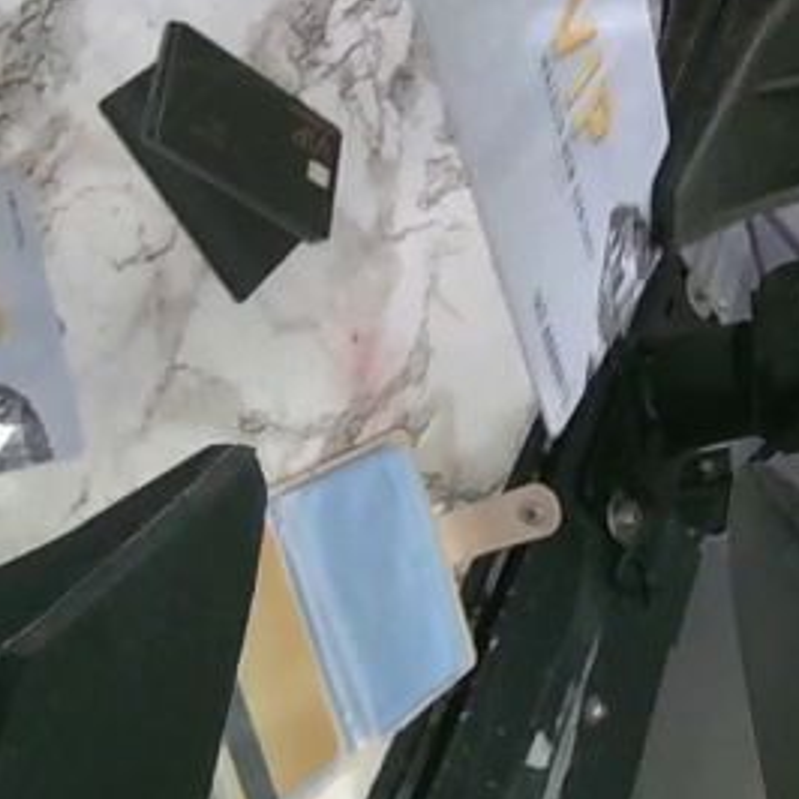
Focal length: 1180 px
Query: How long would a straight line from the card holder at column 370, row 602 to the pale blue-silver credit card at column 557, row 103 be?
Result: I get 31.2 centimetres.
Query: Check the length of the black card at column 229, row 148.
Result: I'd say 8.6 centimetres.
Query: So how far away from us is the pale blue-silver credit card at column 557, row 103 in this picture?
Result: The depth is 16.1 centimetres.
